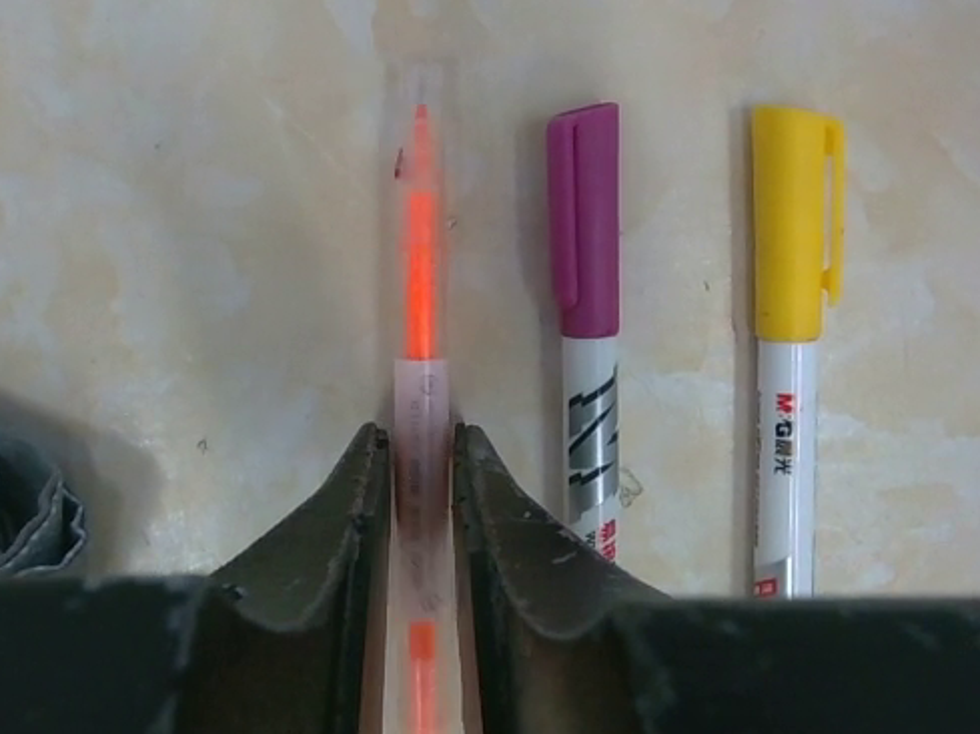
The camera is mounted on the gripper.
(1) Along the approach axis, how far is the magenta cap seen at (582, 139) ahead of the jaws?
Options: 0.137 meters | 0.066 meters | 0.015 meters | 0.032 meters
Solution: 0.032 meters
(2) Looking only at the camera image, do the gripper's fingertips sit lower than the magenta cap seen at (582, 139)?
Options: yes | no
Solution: yes
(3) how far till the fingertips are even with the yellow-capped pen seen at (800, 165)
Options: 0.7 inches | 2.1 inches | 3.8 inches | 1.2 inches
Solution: 1.2 inches
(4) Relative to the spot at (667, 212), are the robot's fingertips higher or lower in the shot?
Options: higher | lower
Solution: lower
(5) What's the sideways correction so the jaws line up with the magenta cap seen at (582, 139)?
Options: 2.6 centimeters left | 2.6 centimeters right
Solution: 2.6 centimeters right
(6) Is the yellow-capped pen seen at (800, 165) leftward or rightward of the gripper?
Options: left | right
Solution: right
